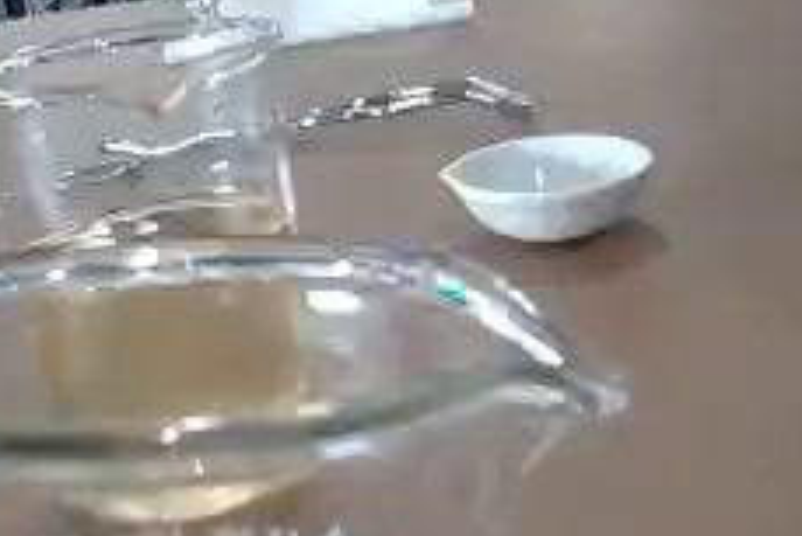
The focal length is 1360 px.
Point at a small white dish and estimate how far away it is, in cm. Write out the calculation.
Pixel: (551, 190)
Edge pixels: (450, 189), (639, 189)
Size in the image = 639 - 450 = 189 px
True size: about 6.0 cm
Depth = focal length * true size / size in the image = 1360 * 6.0 / 189 = 43.2 cm
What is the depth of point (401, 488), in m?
0.114
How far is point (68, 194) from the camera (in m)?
0.298
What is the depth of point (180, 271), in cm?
16.9
